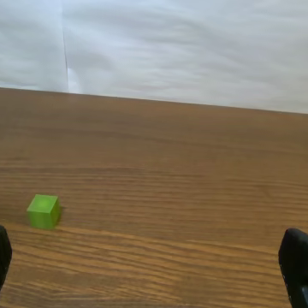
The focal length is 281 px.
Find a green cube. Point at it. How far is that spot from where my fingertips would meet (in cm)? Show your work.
Where the fingertips would meet: pixel (144, 242), depth ≈ 9.9 cm
Green cube: pixel (43, 211), depth ≈ 30.6 cm
Forward = object depth − fingertip depth = 30.6 − 9.9 = 20.7 cm
Right of the fingertips ≈ -10.9 cm
Down from the fingertips ≈ 2.9 cm
Distance = √(forward² + right² + down²) = √(20.7² + (-10.9)² + 2.9²) = 23.6 cm
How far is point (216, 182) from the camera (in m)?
0.399
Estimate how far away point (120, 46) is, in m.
0.575
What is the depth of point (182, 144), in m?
0.481
